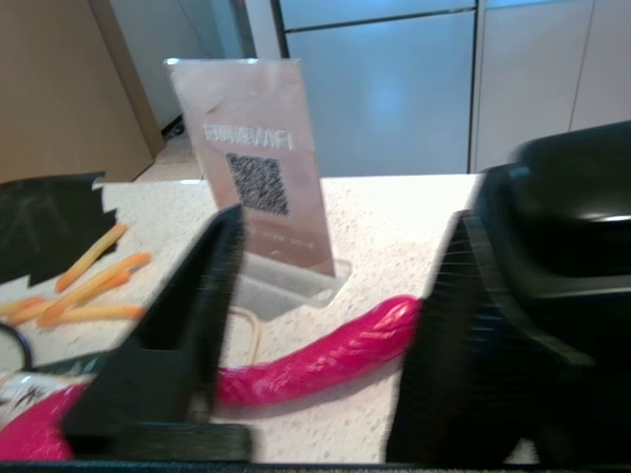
Camera-to-spot at (266, 77) range (mm)? Reply in plain English.
=> From where the picture was taken, the spot at (266, 77) is about 237 millimetres away.
Depth of the spot at (314, 64) from the viewer (mm)? Reply in plain English.
=> The depth of the spot at (314, 64) is 1493 millimetres.
camera to the QR code at pixel (257, 165) distance pls
Answer in mm. Reply in plain English.
=> In camera coordinates, the QR code at pixel (257, 165) has a depth of 281 millimetres.
